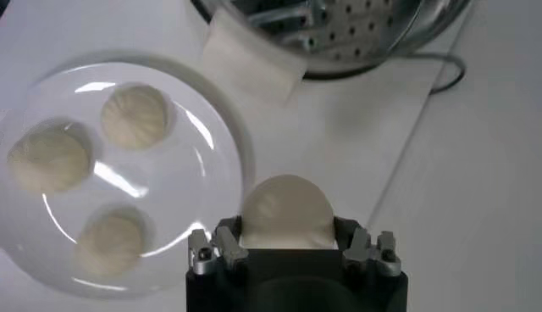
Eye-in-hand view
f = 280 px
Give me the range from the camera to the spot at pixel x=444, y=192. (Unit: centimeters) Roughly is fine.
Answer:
51cm
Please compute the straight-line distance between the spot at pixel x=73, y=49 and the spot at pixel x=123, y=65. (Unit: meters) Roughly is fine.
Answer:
0.08m
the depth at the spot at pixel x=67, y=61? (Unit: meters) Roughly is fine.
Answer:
0.37m
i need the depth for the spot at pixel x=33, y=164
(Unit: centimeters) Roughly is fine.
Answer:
33cm
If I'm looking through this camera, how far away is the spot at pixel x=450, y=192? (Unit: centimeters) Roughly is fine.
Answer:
51cm
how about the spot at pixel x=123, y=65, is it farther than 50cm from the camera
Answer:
no
